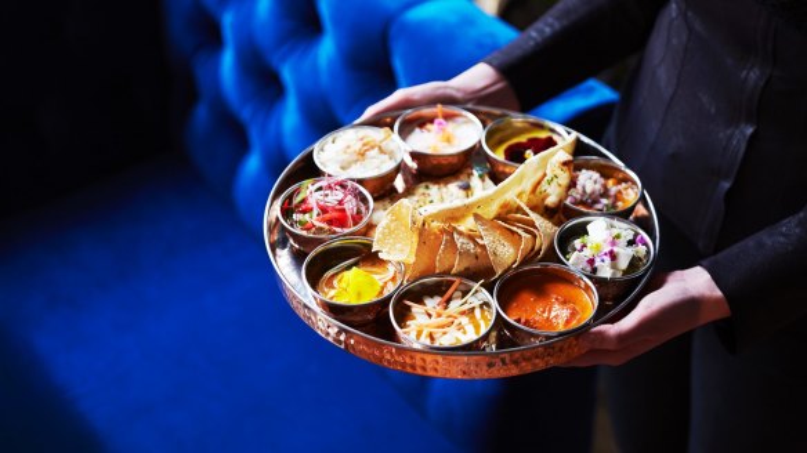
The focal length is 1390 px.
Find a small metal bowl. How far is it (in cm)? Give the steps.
Position in the image: (534, 274)
Edges: (499, 312), (593, 285)
Apparent size = sqrt((593 - 499)^2 + (312 - 285)^2) = 98 px
True size ≈ 8.4 cm
Distance = focal length * true size / apparent size = 1390 * 8.4 / 98 = 119.1 cm
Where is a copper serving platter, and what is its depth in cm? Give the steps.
Position in the image: (383, 336)
Edges: (275, 270), (629, 308)
Apparent size = sqrt((629 - 275)^2 + (308 - 270)^2) = 356 px
True size ≈ 29.7 cm
Distance = focal length * true size / apparent size = 1390 * 29.7 / 356 = 116.0 cm
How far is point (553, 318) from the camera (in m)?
1.18
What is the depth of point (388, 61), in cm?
166.4
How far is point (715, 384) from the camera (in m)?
1.40
